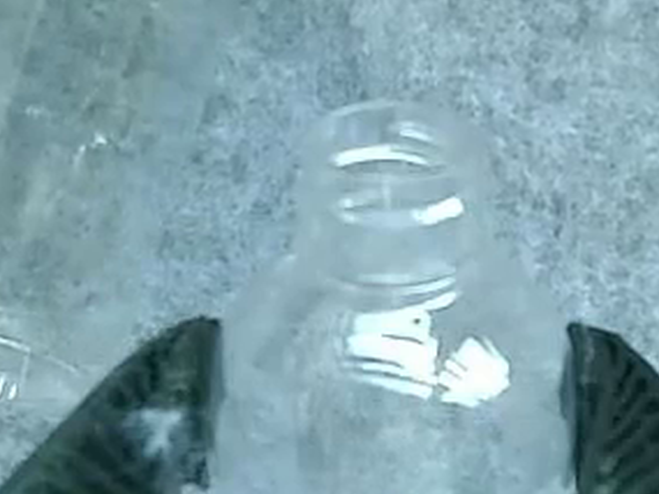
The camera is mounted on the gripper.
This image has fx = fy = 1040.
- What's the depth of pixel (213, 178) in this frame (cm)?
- Roughly 19.4 cm.
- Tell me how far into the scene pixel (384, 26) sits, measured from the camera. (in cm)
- The depth is 19.1 cm.
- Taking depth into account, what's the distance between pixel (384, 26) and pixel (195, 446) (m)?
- About 0.105 m, straight-line.
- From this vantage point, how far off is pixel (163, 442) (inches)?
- Around 4.2 in.
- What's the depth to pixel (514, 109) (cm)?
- 19.1 cm.
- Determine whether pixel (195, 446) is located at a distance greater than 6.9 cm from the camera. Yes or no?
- yes
